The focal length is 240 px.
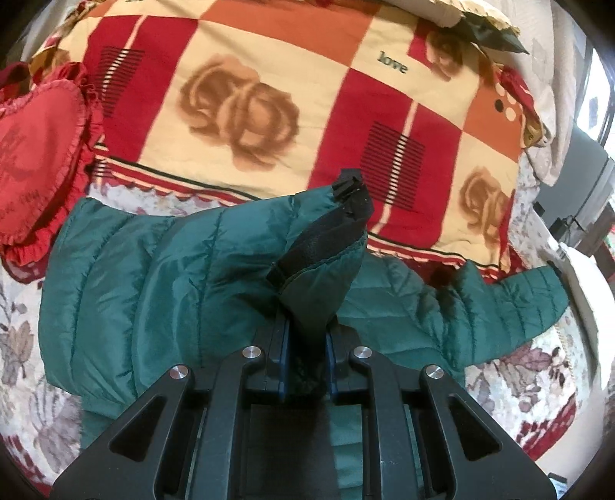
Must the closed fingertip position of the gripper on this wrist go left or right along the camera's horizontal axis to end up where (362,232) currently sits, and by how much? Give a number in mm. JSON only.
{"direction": "right", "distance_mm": 26}

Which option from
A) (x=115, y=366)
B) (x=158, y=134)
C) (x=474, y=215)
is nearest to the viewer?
(x=115, y=366)

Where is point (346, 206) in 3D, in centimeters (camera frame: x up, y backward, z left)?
(2.3, -11.3, -2.1)

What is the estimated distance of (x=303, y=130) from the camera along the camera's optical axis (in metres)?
0.33

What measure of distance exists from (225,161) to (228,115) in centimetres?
7.5

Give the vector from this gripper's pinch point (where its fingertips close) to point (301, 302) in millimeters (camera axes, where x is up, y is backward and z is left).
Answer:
(15, 38, 1)

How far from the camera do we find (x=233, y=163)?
1.054 ft

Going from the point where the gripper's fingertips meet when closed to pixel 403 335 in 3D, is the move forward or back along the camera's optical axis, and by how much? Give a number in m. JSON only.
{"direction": "forward", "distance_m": 0.142}

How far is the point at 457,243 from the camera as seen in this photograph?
42.4cm

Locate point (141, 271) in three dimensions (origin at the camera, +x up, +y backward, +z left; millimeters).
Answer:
(-15, -159, 132)

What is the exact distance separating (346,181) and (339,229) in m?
0.04

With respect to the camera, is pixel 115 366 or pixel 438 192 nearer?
pixel 115 366

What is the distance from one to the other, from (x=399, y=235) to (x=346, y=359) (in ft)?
1.21

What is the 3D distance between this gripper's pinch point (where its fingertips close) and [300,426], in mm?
122

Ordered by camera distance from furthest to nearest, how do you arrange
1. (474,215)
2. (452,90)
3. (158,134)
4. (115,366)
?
(474,215) → (452,90) → (158,134) → (115,366)

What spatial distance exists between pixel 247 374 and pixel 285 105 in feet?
1.17

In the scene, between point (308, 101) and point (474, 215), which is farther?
point (474, 215)

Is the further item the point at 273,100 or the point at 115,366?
the point at 273,100

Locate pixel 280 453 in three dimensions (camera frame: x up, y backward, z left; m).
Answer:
(-0.167, -0.146, 0.020)

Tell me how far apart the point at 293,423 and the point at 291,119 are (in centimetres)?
38.2

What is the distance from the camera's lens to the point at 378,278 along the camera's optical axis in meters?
0.35

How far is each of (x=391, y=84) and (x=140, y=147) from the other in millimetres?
426

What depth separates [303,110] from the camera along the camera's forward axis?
1.040ft

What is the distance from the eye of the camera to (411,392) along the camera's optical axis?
64 mm

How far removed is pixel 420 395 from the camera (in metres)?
0.06

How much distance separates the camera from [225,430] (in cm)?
4.5

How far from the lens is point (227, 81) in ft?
0.92
